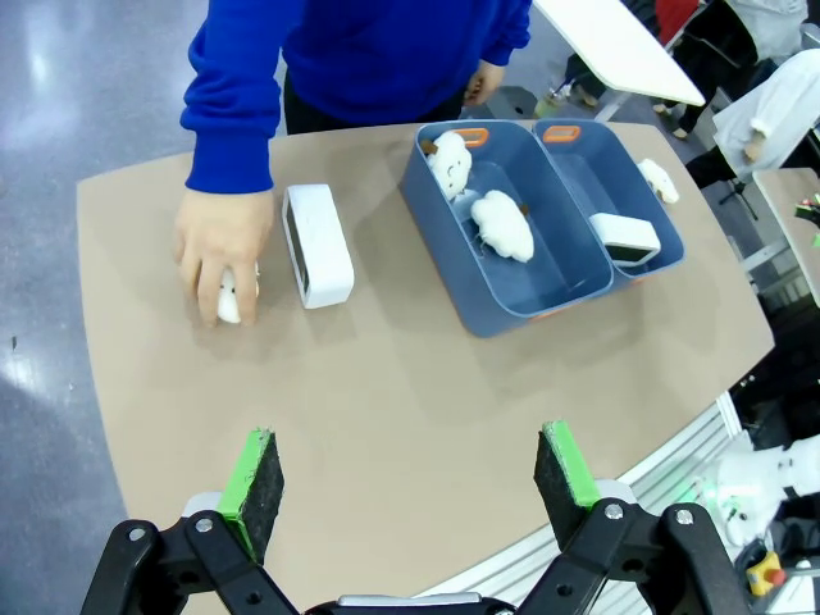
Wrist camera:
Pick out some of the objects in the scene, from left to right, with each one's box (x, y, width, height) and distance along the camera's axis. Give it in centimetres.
- white rectangular box: [282, 184, 73, 125]; 46.7 cm
- blue plastic bin: [400, 120, 214, 217]; 49.4 cm
- blue plastic bin: [534, 119, 151, 169]; 76.7 cm
- white table: [534, 0, 171, 122]; 112.8 cm
- white rectangular box: [589, 213, 72, 55]; 62.3 cm
- white table: [743, 169, 77, 137]; 143.4 cm

